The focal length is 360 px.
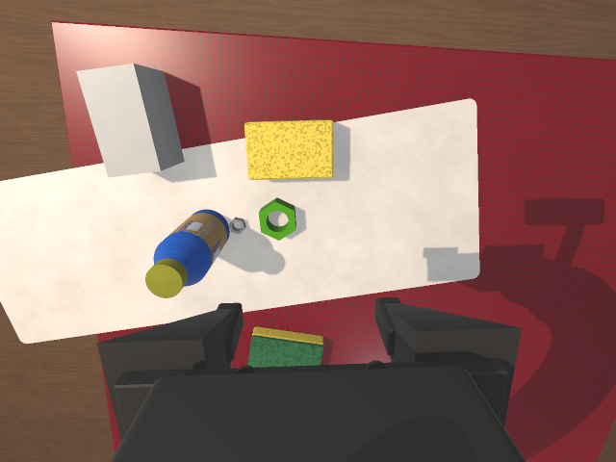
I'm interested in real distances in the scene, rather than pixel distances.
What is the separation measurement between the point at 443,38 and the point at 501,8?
7.75 inches

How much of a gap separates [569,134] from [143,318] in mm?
534

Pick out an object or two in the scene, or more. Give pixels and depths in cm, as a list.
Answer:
- bottle (187, 253): 30.9 cm
- nut (272, 228): 39.9 cm
- sponge (290, 149): 34.8 cm
- block (132, 118): 31.2 cm

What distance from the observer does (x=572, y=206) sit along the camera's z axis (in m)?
0.403

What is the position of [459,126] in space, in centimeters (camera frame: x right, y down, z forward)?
(15.9, -11.0, 37.5)

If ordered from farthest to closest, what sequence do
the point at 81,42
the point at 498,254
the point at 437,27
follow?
the point at 437,27, the point at 498,254, the point at 81,42

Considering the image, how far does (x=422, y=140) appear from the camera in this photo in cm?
37.9

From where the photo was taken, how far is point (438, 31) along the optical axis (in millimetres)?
1167

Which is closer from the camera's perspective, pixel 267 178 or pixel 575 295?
pixel 267 178

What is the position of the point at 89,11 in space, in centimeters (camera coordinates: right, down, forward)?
(-70.6, -71.2, 115.6)

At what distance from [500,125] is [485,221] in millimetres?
106

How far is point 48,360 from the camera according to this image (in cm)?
159.4

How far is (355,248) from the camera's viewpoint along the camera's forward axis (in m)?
0.420

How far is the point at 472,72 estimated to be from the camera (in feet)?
1.180

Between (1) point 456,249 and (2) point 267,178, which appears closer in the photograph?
(2) point 267,178

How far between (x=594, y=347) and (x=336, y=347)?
0.334 m

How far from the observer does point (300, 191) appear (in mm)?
398

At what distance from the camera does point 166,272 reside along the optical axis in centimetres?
28.6
